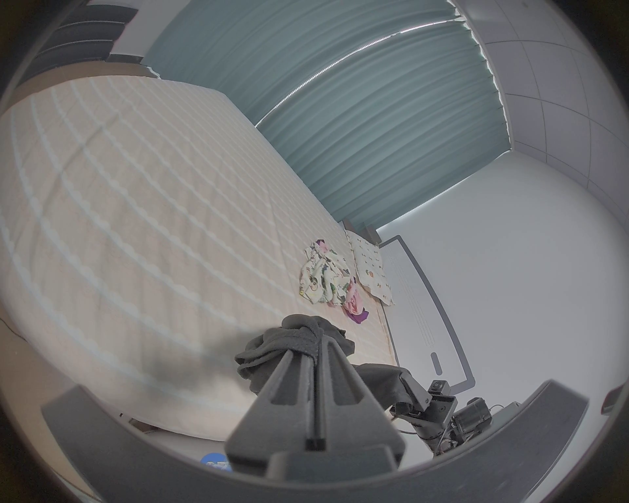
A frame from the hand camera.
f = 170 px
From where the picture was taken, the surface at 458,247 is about 1190 mm away.
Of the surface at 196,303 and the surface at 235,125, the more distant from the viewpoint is the surface at 235,125.
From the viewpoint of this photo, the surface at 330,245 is 1059 mm away.
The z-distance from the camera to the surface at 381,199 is 1786 mm.
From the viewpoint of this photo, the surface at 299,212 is 889 mm away.
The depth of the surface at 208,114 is 572 mm.
